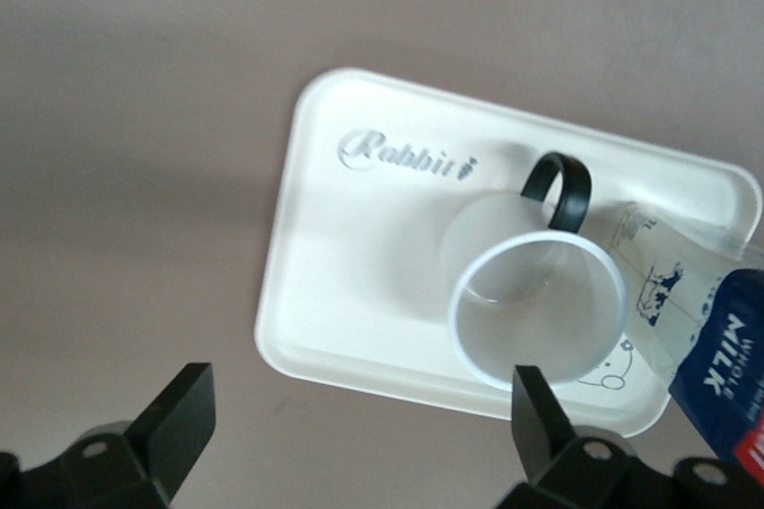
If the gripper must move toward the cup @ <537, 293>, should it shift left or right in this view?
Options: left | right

right

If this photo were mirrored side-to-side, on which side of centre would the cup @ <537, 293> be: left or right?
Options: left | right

left

